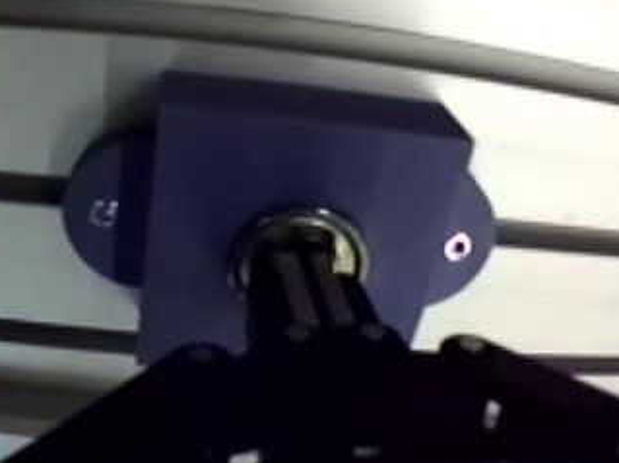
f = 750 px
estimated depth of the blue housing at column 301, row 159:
171 mm
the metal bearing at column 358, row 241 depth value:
179 mm
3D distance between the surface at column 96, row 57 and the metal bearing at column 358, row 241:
78 mm
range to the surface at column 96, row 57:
175 mm
